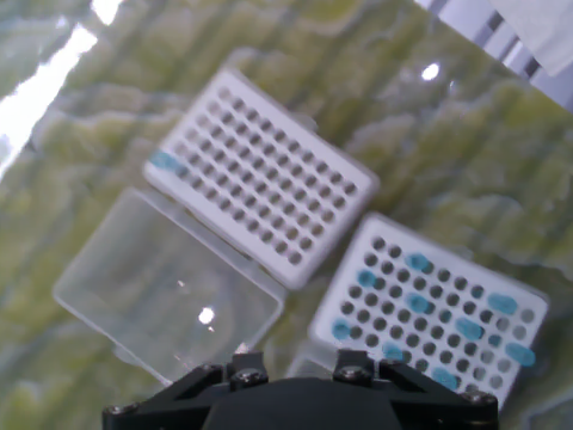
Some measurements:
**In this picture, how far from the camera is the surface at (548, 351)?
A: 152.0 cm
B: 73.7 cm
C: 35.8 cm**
C

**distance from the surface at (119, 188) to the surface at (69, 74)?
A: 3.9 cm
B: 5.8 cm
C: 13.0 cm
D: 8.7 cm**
D

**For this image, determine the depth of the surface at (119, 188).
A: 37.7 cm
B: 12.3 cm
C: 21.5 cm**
A

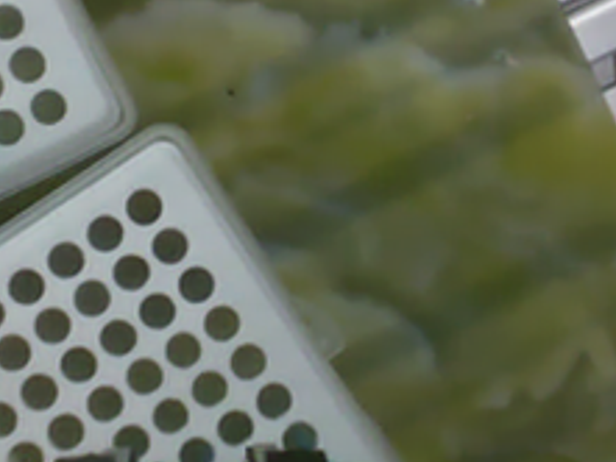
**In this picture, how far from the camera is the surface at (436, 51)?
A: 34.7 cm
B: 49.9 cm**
A

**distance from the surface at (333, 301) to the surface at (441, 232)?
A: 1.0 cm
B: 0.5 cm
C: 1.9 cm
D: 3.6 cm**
D

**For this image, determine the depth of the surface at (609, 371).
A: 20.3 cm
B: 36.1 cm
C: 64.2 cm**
B

